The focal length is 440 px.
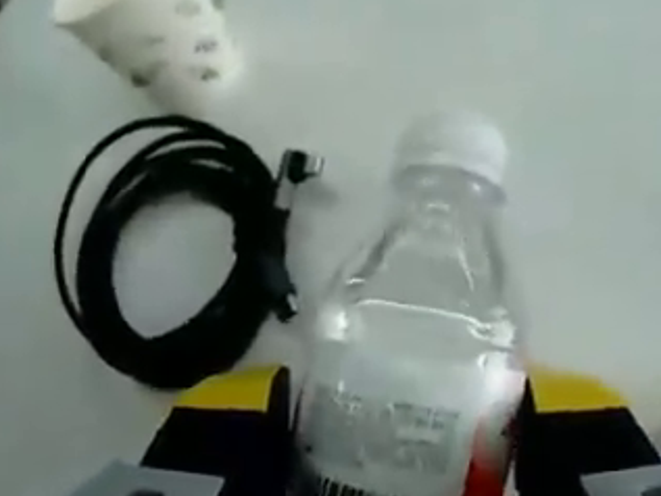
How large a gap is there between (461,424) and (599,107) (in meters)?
0.136

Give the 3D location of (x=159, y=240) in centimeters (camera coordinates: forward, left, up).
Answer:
(18.2, 7.4, 0.1)

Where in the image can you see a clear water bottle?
(405,313)

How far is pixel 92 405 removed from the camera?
6.62 inches

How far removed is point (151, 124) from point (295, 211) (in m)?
0.076

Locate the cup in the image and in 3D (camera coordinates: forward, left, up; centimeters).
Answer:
(147,1), at (13.6, 7.2, 8.7)

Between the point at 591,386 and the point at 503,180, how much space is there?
84 mm

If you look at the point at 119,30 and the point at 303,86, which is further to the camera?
the point at 303,86

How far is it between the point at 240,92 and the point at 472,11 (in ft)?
0.379

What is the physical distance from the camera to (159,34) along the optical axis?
0.151 metres

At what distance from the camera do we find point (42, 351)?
18.5 centimetres

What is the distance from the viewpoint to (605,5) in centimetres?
15.7

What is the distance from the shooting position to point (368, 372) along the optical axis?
3.47 inches

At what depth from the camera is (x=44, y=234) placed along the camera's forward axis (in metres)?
0.208

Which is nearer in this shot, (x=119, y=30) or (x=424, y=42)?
(x=119, y=30)

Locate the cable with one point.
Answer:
(167, 251)

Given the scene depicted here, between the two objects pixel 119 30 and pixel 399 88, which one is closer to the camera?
pixel 119 30

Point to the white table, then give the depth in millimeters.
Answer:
(634,1), 153 millimeters

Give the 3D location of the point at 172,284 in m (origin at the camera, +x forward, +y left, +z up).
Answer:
(0.174, 0.065, -0.016)

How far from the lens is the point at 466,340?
8.7 cm

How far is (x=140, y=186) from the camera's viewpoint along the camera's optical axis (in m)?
0.185
